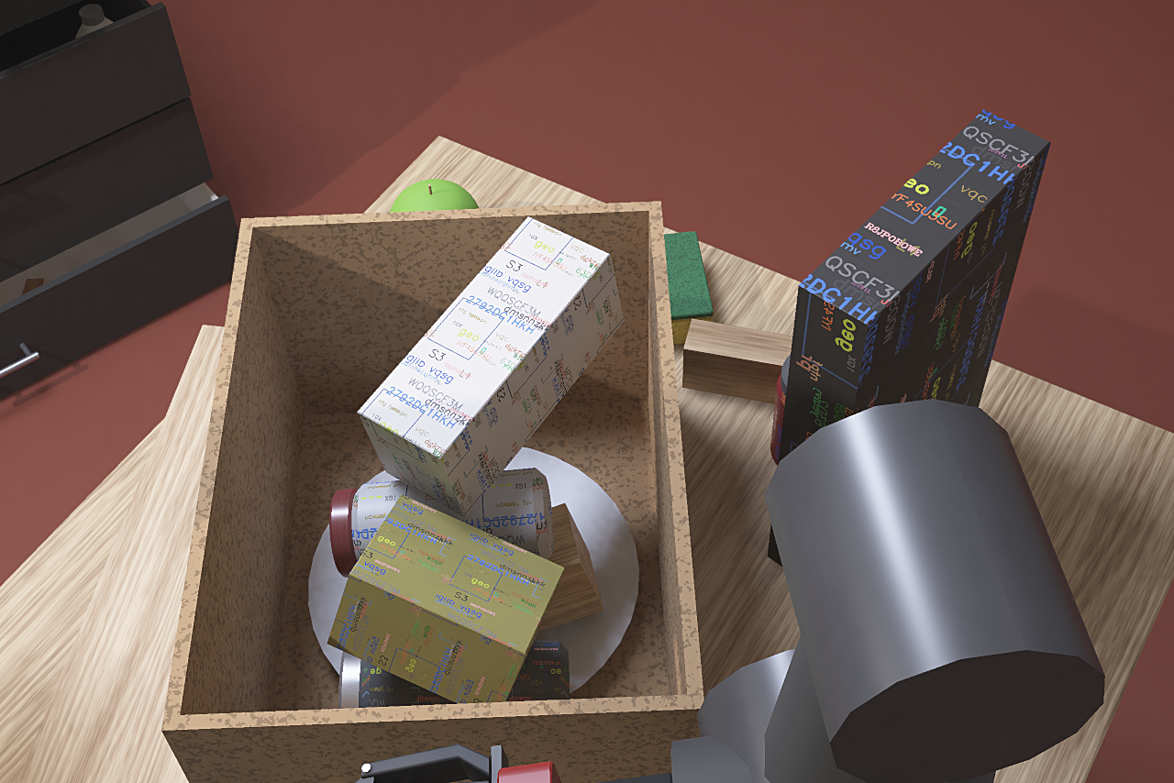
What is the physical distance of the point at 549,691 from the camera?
100.2 cm

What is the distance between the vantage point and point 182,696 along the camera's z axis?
2.836ft

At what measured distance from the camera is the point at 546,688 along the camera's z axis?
100.3 cm

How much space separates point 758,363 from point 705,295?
3.60 inches

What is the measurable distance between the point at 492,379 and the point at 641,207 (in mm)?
199

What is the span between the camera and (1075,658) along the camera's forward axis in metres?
0.56

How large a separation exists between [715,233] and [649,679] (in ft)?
4.50

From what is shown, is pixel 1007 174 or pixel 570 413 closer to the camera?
pixel 1007 174

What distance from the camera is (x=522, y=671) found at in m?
1.01

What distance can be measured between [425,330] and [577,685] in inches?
11.79

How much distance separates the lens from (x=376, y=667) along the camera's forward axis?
1.00 meters

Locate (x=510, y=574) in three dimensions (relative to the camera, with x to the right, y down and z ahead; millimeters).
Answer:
(-48, 114, 960)

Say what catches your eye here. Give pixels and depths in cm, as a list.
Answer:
- block (734, 360): 123.7 cm

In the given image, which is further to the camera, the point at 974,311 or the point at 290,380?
the point at 290,380

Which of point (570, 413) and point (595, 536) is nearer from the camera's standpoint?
point (595, 536)

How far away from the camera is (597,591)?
1107 mm

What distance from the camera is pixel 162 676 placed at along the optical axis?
1.12 m

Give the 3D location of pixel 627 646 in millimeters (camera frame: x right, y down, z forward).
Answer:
(30, 186, 1122)
